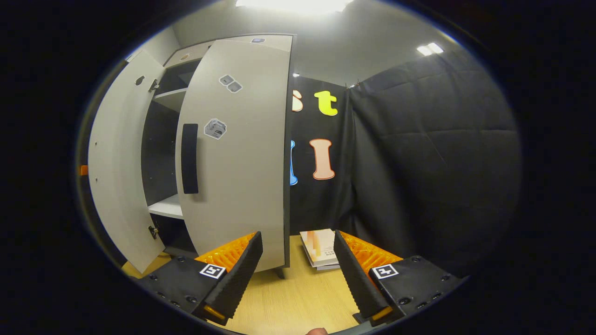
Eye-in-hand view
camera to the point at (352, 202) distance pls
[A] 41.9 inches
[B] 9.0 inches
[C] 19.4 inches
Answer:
A
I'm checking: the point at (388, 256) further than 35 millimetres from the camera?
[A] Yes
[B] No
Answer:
A
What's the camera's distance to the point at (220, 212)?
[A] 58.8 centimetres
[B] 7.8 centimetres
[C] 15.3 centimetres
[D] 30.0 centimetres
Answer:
D
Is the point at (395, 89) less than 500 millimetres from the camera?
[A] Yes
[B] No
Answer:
B
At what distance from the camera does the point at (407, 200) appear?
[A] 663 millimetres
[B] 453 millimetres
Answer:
A
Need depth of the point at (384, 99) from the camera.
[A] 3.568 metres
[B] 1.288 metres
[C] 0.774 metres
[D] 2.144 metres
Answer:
C
